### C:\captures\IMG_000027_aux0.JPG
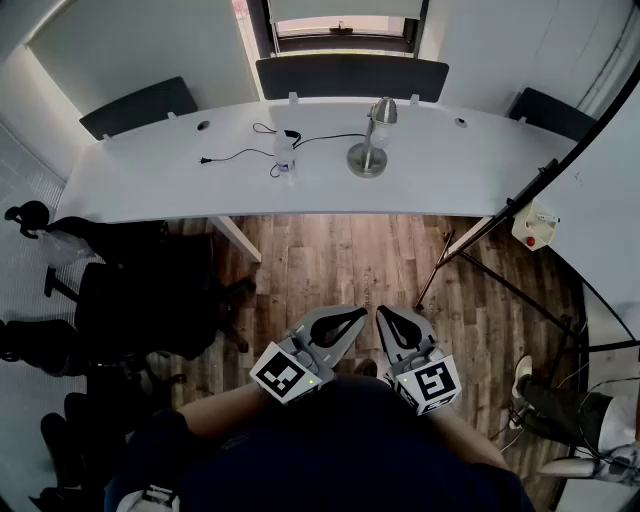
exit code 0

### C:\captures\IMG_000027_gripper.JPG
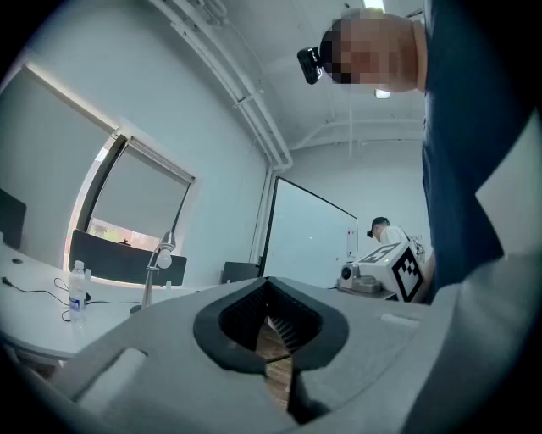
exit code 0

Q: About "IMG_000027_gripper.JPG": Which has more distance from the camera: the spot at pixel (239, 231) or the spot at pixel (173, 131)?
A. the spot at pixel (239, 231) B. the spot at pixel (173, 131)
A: A. the spot at pixel (239, 231)
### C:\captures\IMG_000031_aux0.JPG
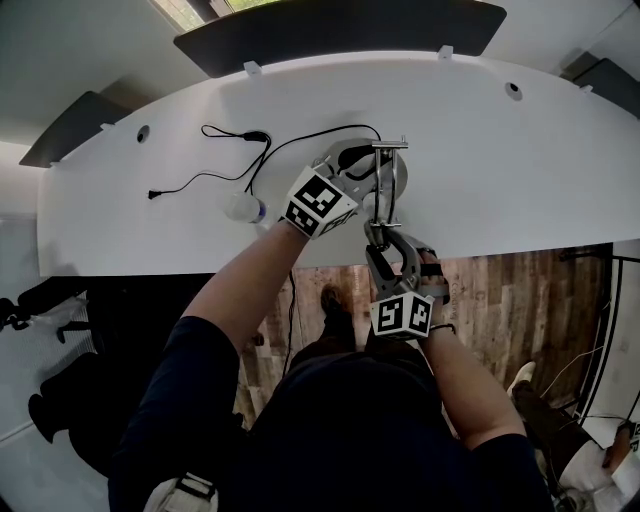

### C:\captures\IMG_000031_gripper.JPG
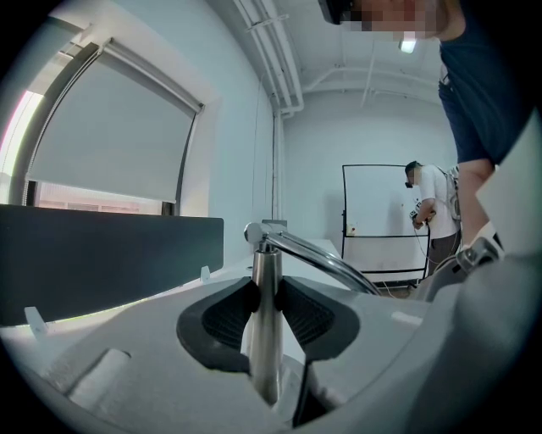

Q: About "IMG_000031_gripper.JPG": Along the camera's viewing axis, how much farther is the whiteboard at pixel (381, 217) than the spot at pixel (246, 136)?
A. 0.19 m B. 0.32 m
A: B. 0.32 m
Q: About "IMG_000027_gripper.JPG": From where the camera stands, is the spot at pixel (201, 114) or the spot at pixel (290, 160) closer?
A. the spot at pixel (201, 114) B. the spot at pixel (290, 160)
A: A. the spot at pixel (201, 114)
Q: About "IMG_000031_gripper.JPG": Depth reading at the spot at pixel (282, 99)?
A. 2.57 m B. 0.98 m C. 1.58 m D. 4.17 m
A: C. 1.58 m
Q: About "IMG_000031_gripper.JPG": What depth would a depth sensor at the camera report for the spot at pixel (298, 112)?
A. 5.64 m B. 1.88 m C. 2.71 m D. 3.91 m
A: B. 1.88 m
